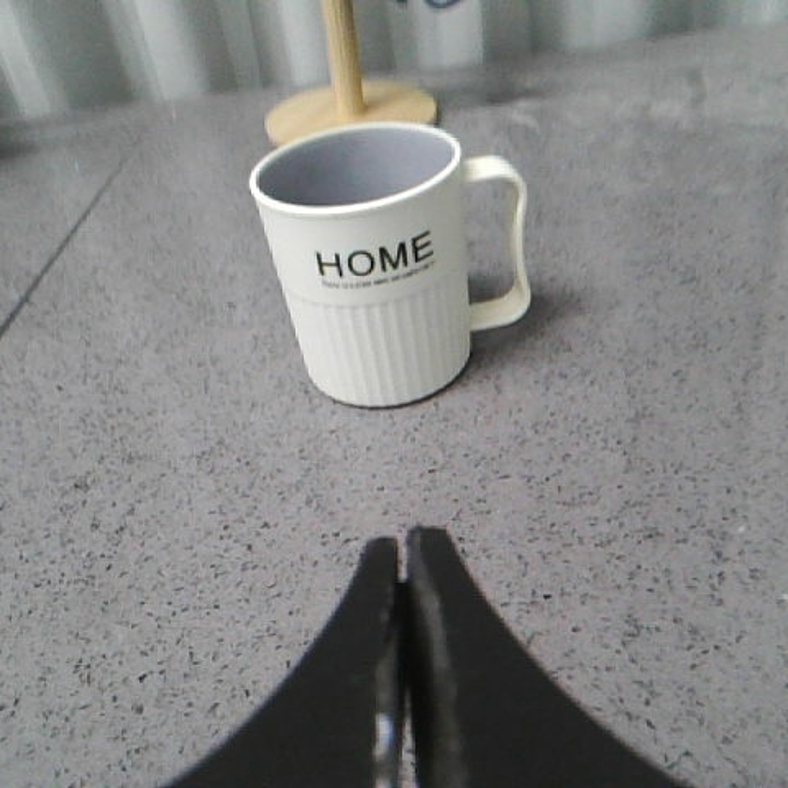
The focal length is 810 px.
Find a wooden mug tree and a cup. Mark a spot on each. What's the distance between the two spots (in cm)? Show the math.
Wooden mug tree: pixel (353, 99), depth ≈ 57.8 cm
Cup: pixel (361, 212), depth ≈ 28.2 cm
Gap in the image plane ≈ 14.1 cm
Depth gap = 57.8 - 28.2 = 29.6 cm
Total distance = √(gap in the image plane² + depth gap²) = √(14.1² + 29.6²) = 32.8 cm
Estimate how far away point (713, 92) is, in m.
0.569
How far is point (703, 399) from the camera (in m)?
0.322
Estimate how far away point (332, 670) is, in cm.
7.8
